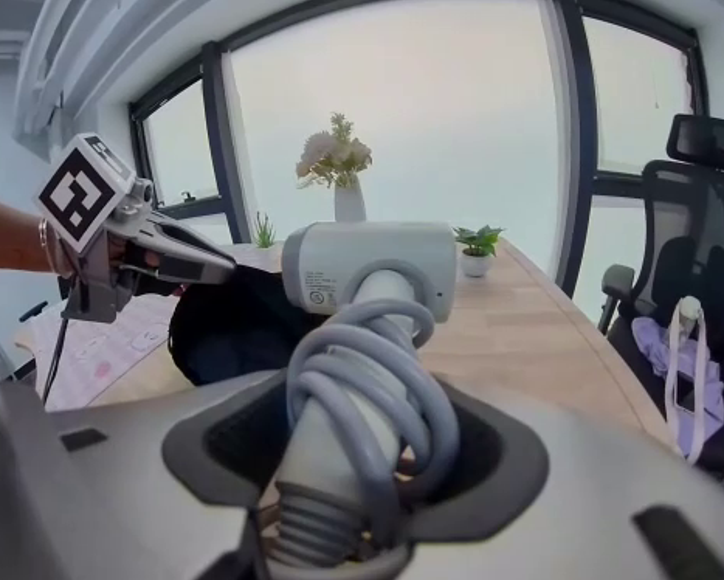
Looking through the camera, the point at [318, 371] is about 0.090 m away.
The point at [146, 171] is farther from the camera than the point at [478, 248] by 0.803 m.
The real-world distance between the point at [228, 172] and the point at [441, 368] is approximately 1.323 m.
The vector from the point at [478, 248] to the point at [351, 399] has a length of 0.411 m.
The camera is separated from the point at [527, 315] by 0.307 m.
